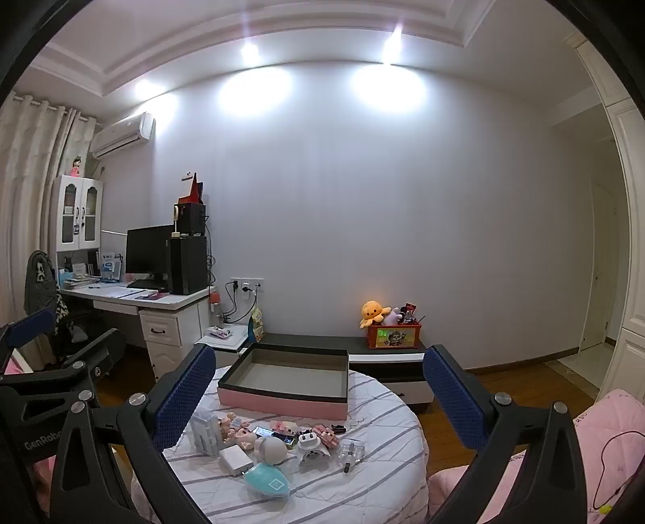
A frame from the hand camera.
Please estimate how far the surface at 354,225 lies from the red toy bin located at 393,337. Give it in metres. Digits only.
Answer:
0.75
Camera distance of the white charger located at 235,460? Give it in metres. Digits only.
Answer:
0.29
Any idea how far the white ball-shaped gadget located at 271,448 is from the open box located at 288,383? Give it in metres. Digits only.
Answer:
0.27
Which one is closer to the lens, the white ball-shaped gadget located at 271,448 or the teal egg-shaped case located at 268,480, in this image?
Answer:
teal egg-shaped case
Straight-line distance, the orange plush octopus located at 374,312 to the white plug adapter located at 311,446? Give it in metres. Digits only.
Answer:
1.20
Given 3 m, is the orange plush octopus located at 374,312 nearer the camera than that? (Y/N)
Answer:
Y
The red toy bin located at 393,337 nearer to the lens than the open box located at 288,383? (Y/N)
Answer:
N
